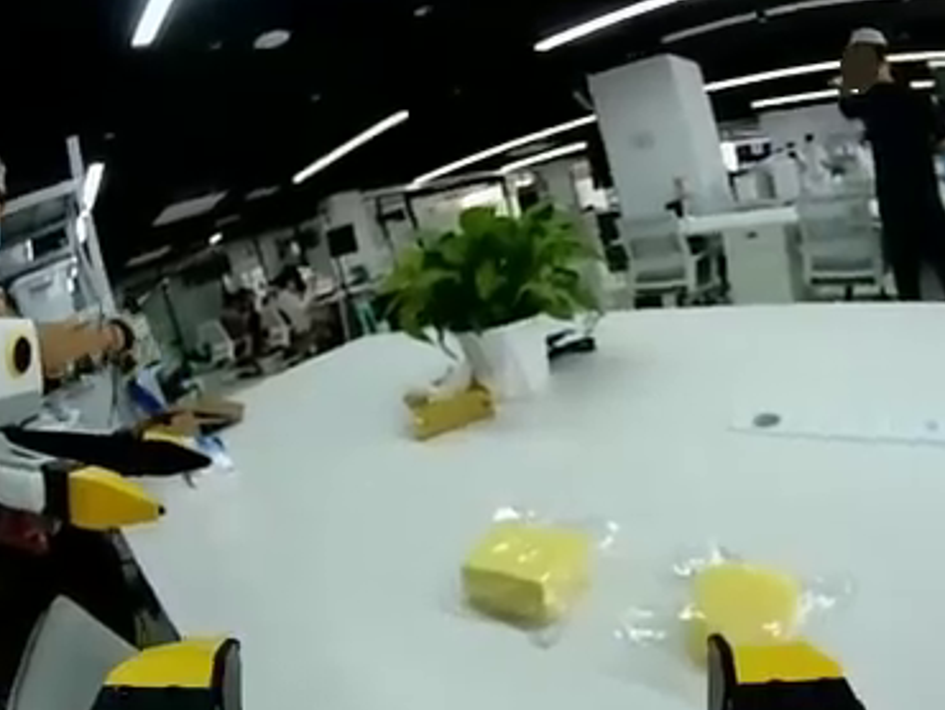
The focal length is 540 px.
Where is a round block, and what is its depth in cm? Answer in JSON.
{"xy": [744, 601], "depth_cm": 30.1}
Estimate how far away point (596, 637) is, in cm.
36.6
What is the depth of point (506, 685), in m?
0.34
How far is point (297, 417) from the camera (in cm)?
123.2
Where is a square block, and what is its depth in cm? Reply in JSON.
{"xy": [527, 565], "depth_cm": 41.0}
